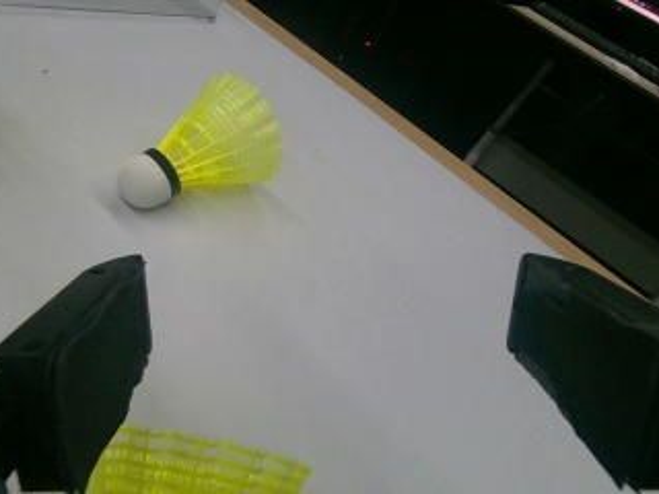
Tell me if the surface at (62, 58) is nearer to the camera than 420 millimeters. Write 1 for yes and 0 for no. 1
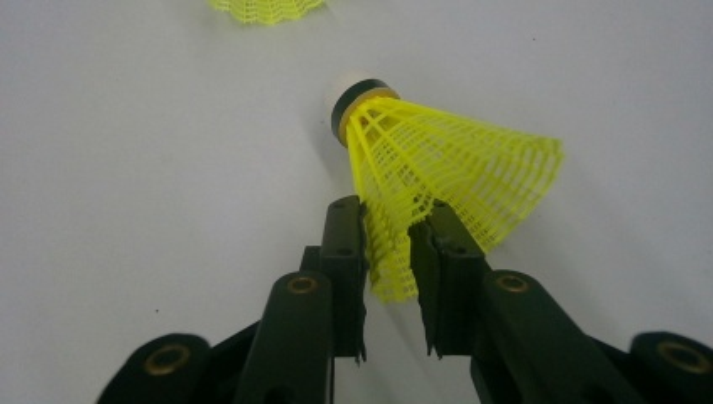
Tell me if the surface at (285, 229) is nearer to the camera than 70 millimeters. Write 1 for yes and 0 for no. 0
